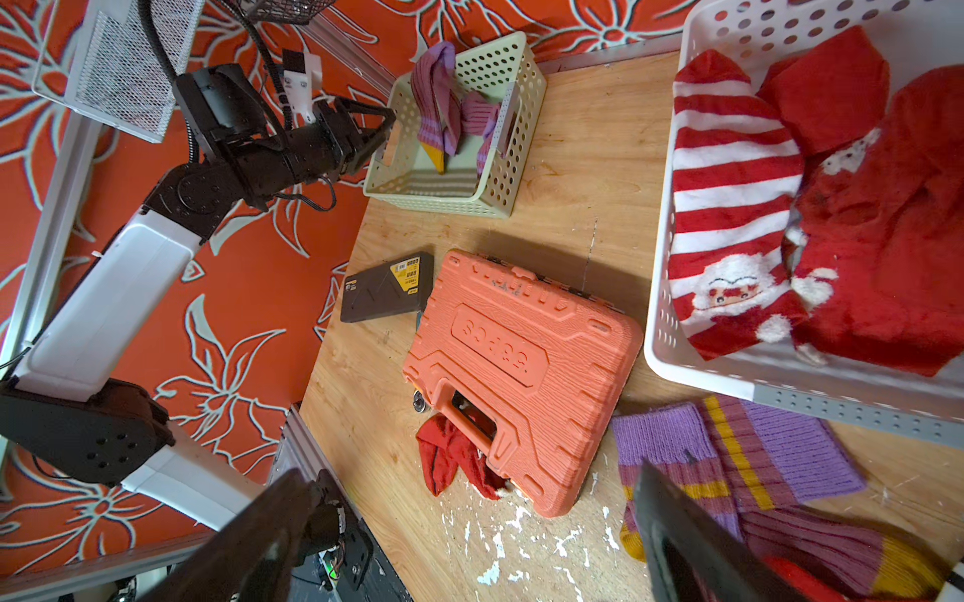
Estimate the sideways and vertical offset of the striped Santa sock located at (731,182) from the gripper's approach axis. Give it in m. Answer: 0.19 m to the right; 0.05 m up
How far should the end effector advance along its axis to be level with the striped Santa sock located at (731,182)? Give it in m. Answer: 0.19 m
